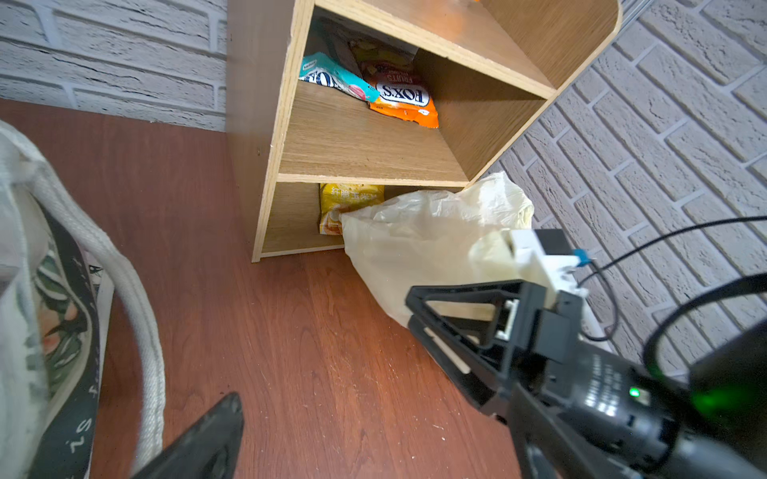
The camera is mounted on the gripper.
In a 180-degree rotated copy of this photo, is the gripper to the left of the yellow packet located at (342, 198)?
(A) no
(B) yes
B
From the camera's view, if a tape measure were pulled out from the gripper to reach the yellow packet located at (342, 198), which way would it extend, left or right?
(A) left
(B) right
A
